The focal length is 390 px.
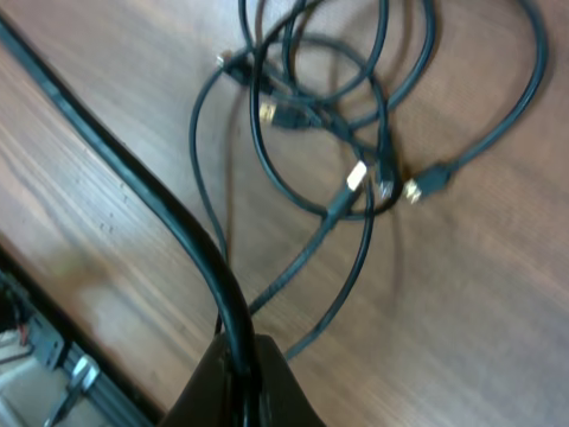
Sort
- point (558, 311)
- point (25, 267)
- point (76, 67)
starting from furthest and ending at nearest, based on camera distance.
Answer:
point (25, 267), point (76, 67), point (558, 311)

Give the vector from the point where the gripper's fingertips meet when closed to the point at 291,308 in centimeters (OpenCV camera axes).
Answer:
(1.5, 4.7, 23.7)

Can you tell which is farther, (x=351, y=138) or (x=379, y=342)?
(x=379, y=342)

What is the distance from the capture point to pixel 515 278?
0.27 m

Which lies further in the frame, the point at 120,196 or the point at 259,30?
the point at 120,196

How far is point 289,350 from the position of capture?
340 millimetres

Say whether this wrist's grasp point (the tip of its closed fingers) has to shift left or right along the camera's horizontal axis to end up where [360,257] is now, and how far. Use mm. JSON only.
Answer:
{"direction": "right", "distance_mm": 66}

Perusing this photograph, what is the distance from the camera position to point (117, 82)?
1.138 feet

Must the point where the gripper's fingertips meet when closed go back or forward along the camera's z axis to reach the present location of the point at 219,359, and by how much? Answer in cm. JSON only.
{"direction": "back", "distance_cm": 1.8}

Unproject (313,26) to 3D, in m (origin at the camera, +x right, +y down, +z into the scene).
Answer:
(0.020, -0.133, 0.276)

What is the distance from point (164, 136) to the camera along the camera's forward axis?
0.34 m

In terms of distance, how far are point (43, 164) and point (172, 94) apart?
0.20 meters

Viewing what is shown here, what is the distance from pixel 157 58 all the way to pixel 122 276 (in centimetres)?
22.5

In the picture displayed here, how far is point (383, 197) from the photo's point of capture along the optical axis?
0.28m

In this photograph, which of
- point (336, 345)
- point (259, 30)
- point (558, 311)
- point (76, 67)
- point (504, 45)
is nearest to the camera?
point (504, 45)

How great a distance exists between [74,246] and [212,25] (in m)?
0.29

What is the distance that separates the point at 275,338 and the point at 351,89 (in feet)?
0.71

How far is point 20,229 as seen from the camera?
447 millimetres

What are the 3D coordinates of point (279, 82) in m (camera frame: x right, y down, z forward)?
(-0.005, -0.100, 0.293)

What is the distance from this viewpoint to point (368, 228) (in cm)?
28.7

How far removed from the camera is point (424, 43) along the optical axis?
9.92 inches

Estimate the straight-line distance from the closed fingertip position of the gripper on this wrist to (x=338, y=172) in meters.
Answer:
0.21

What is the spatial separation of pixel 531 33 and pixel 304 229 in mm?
189

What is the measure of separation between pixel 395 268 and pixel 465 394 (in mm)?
105

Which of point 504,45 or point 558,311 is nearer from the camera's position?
point 504,45

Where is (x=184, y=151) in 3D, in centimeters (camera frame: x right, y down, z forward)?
(-9.0, -5.6, 33.6)

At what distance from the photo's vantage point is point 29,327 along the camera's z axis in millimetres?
436
